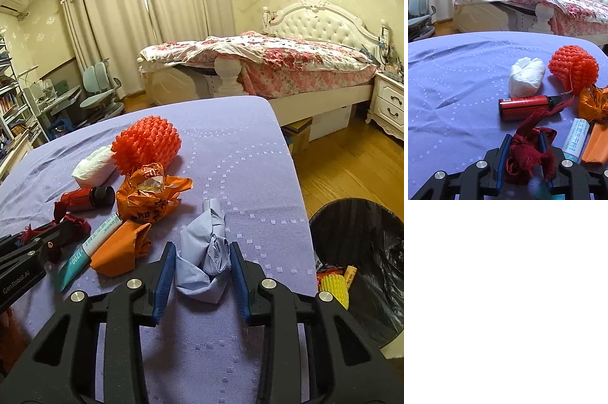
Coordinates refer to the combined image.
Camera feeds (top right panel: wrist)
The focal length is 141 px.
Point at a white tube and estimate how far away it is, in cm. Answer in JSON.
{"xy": [576, 137], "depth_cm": 13.1}
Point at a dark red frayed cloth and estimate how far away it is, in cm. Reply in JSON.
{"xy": [530, 155], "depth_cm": 8.7}
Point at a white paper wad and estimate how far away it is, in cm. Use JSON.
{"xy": [527, 76], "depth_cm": 15.3}
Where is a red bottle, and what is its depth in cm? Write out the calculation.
Position in the image: (526, 106)
Edges: (498, 111), (556, 105)
Size in pixels = √((556 - 498)² + (111 - 105)²) = 58 px
Real size ≈ 6.1 cm
Distance = focal length · real size / size in pixels = 141 · 6.1 / 58 = 14.8 cm
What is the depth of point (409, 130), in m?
0.12
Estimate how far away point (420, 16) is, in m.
1.46
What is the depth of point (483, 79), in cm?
19.3
